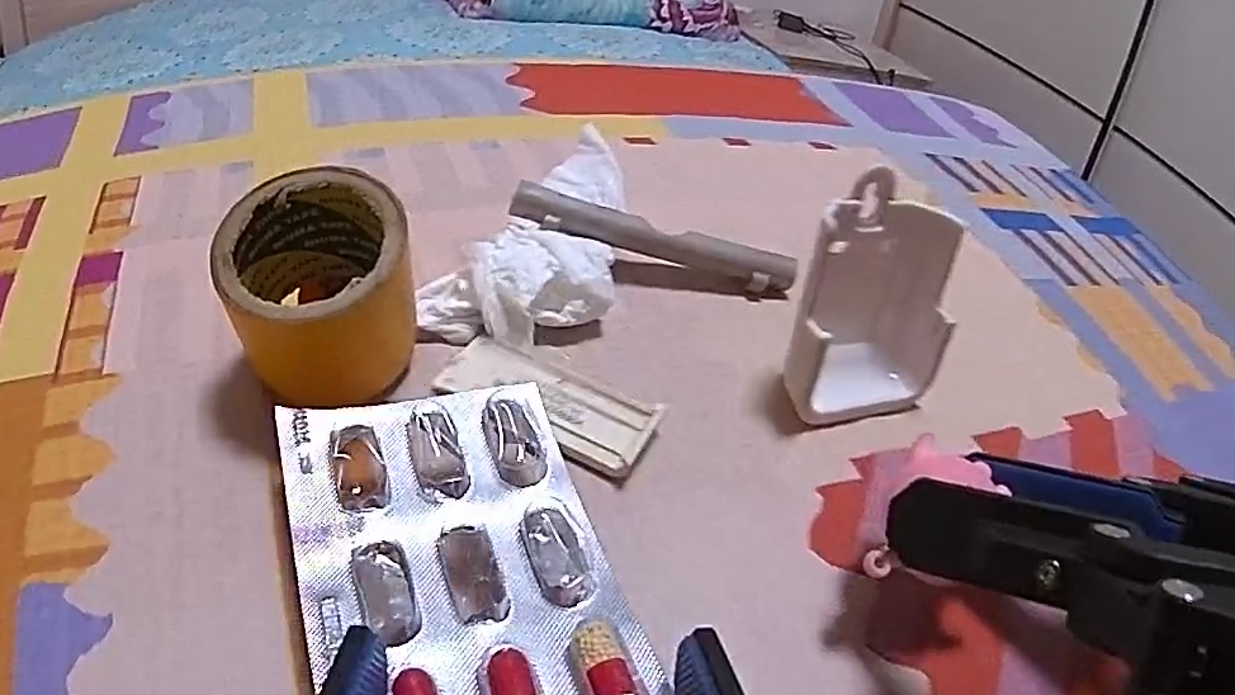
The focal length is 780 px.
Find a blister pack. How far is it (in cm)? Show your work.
Position in the image: (464, 590)
Endpoints: (306, 631), (598, 546)
Size in the image = sqrt((598 - 306)^2 + (631 - 546)^2) = 304 px
Physical size: about 5.5 cm
Distance from the camera = focal length * physical size / size in the image = 780 * 5.5 / 304 = 14.1 cm
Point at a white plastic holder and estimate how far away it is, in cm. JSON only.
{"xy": [870, 318], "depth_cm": 21.0}
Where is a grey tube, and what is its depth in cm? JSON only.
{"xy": [657, 240], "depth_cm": 23.6}
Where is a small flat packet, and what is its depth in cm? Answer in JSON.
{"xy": [595, 421], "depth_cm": 19.9}
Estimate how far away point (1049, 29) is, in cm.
141.0
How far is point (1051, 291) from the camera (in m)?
0.289
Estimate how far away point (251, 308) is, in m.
0.160
